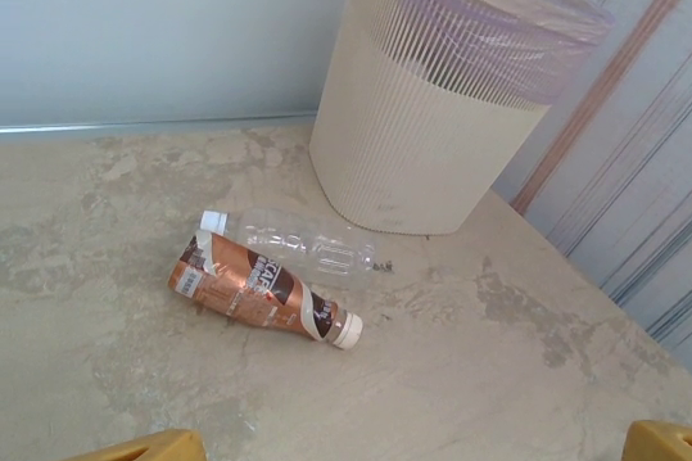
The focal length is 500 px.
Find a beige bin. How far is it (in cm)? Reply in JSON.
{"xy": [417, 129], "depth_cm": 50.9}
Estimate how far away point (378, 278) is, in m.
0.55
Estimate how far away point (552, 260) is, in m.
0.74
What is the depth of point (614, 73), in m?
0.72
